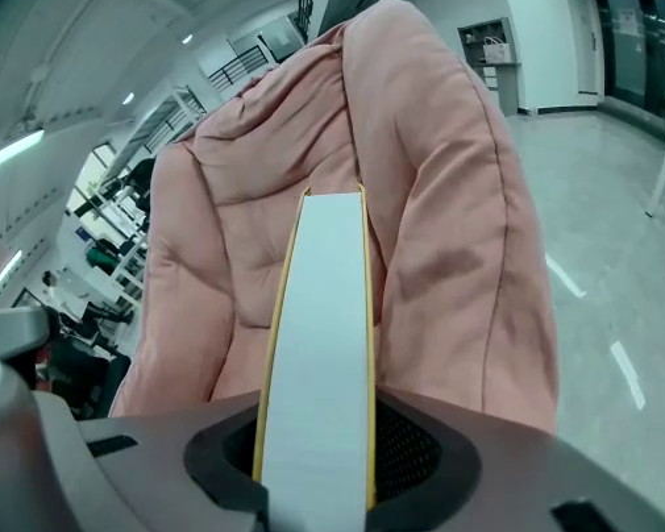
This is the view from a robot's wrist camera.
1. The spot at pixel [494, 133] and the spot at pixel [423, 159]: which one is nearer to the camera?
Comparing how far the spot at pixel [494, 133] and the spot at pixel [423, 159] are from the camera, the nearer is the spot at pixel [494, 133].
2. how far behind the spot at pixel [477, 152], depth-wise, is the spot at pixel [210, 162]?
Measured from the camera, the spot at pixel [210, 162] sits behind the spot at pixel [477, 152] by 0.262 metres.
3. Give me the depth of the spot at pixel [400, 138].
The estimated depth of the spot at pixel [400, 138] from the camera is 0.169 metres.
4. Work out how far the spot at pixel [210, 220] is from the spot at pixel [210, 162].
Measured in 3D, the distance from the spot at pixel [210, 220] to the spot at pixel [210, 162] is 0.128 metres.
